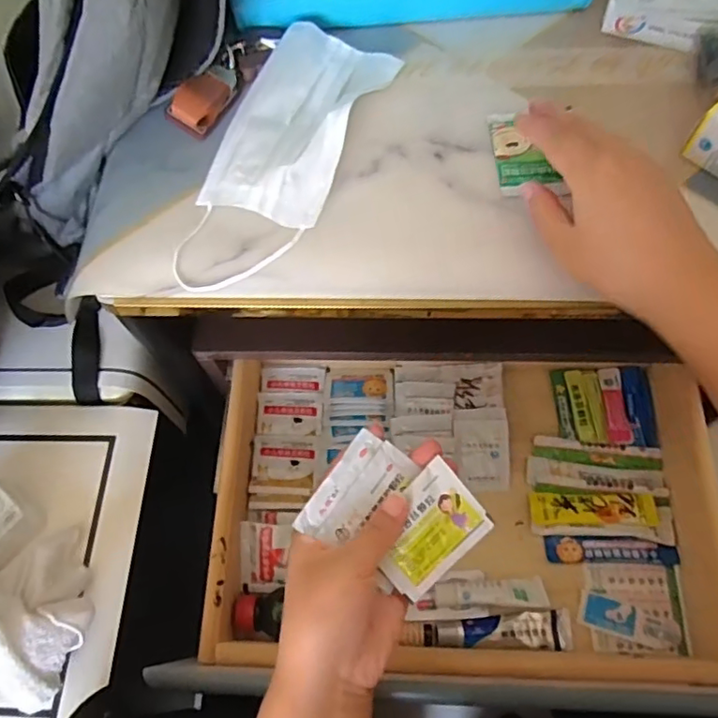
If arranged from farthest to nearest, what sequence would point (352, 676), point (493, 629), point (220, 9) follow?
1. point (493, 629)
2. point (220, 9)
3. point (352, 676)

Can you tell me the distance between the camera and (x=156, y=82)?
37.6 cm

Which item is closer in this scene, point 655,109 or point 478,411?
point 655,109

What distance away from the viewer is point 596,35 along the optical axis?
0.45 meters

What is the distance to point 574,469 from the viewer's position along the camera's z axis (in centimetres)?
53.8

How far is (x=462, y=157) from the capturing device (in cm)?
40.1

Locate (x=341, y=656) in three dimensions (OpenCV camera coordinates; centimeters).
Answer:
(-0.9, 15.3, 29.3)

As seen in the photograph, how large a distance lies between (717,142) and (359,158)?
0.750 ft

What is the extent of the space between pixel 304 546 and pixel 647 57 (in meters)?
0.42

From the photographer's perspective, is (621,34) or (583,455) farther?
(583,455)

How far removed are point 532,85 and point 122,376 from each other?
407mm

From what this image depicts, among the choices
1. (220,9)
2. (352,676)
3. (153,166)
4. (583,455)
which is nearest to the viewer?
(352,676)

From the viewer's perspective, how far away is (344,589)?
0.982 feet

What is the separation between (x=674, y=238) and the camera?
295 millimetres

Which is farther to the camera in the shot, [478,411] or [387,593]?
[478,411]

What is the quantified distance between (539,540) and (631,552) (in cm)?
7.8

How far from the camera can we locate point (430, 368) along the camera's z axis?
57.8 centimetres

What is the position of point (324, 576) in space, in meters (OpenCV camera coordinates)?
(-0.018, 0.117, 0.306)

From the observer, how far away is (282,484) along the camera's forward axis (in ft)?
1.77

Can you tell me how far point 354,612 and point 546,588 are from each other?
10.68 inches

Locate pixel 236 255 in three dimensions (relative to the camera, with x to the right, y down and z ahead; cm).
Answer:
(-8.0, -6.7, 37.6)

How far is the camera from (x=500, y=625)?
48.6 cm

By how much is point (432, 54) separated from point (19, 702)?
0.54 m
